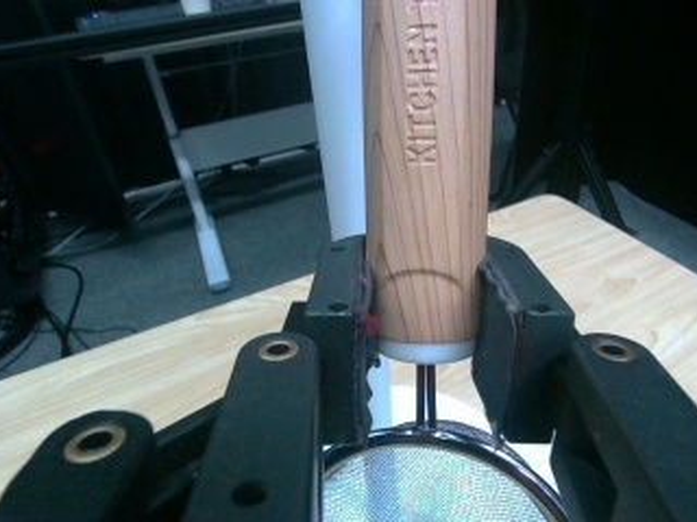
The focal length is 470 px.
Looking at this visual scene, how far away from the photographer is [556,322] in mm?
73

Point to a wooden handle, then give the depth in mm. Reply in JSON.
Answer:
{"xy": [428, 164], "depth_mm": 86}

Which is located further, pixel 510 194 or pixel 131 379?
pixel 510 194

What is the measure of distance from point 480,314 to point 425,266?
0.60 inches

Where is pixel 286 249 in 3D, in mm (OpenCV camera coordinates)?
(-212, -42, 1656)

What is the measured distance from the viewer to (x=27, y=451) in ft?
1.290

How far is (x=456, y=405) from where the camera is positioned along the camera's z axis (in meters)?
0.370

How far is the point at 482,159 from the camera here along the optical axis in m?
0.089

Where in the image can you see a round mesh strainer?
[425,483]

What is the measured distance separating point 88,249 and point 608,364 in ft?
6.526

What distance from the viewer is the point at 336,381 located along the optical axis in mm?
77

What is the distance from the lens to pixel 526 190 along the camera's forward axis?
4.599ft

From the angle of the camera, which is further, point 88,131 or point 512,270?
point 88,131

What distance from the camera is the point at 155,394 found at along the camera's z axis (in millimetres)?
424

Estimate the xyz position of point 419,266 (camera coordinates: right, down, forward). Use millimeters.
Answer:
(14, 1, 90)

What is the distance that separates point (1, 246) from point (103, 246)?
0.334m

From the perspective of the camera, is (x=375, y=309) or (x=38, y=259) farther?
(x=38, y=259)

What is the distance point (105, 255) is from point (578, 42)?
5.434 ft

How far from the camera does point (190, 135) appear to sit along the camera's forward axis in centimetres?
157.0
